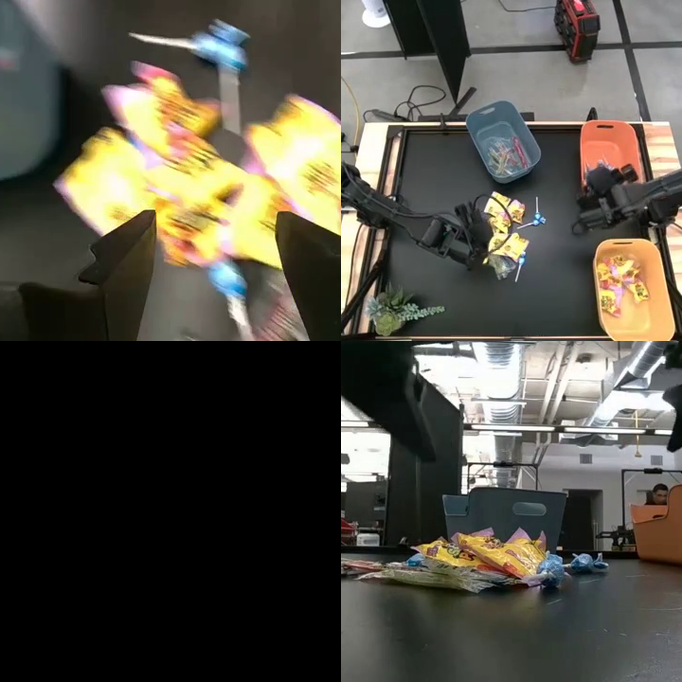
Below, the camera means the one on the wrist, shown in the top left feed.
<question>Robot, how far forward along the approach axis is the yellow packets at (205, 193) from your fingertips? No need to be exact.</question>
<answer>10 cm from the fingertips.</answer>
